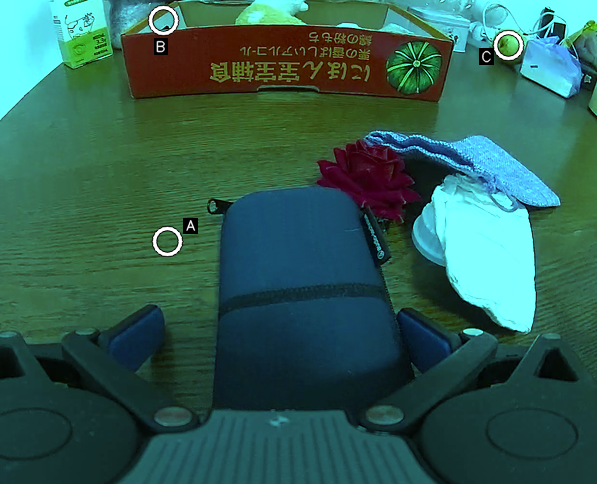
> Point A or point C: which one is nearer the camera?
Point A sits closer.
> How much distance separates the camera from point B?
About 36.8 centimeters from the camera.
